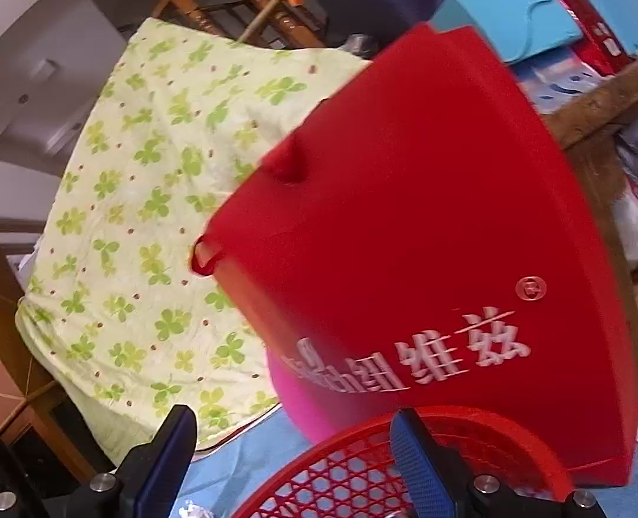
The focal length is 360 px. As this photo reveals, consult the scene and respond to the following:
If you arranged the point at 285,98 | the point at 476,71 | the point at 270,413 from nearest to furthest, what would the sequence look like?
the point at 476,71, the point at 285,98, the point at 270,413

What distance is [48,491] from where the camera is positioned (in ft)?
2.67

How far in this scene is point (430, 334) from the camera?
0.646 feet

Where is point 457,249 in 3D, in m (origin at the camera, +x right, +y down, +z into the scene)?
(0.067, -0.006, 0.168)

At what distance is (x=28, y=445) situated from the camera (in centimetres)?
84.4

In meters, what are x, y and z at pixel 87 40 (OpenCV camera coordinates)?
(-1.706, -1.806, 2.014)

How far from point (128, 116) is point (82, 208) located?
1.195ft

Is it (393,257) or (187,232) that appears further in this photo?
(187,232)

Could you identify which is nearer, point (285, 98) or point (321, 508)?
point (321, 508)

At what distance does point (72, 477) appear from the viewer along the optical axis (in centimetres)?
86.2

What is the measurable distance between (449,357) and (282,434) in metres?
0.53

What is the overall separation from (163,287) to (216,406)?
413 millimetres

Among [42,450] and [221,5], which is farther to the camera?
[221,5]

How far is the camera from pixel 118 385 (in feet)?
3.15

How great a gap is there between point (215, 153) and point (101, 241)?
0.60 metres

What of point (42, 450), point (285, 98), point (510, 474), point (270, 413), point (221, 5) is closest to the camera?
point (510, 474)

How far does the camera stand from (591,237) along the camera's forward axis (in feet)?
0.53

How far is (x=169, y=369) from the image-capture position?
39.66 inches

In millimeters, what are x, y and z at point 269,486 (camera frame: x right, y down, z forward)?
(-35, 168, 229)

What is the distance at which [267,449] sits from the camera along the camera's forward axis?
23.60 inches

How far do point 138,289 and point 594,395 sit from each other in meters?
1.17

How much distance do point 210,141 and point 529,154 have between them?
0.77 metres

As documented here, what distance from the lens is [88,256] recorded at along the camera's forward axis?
1.06m
